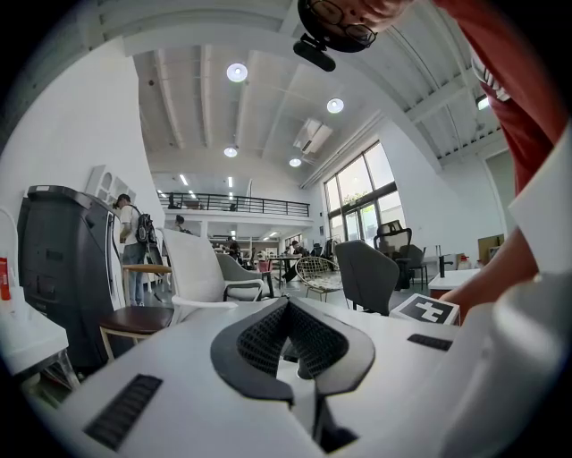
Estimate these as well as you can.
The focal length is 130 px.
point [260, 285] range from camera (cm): 93.1
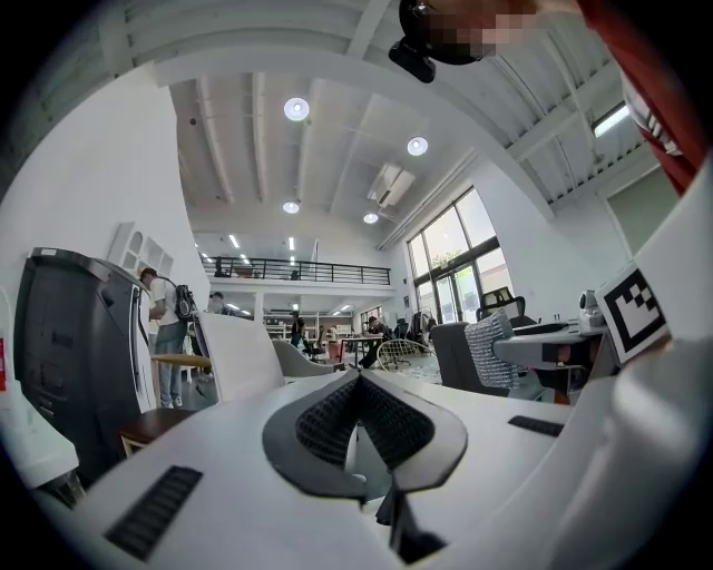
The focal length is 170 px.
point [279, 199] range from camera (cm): 574.6
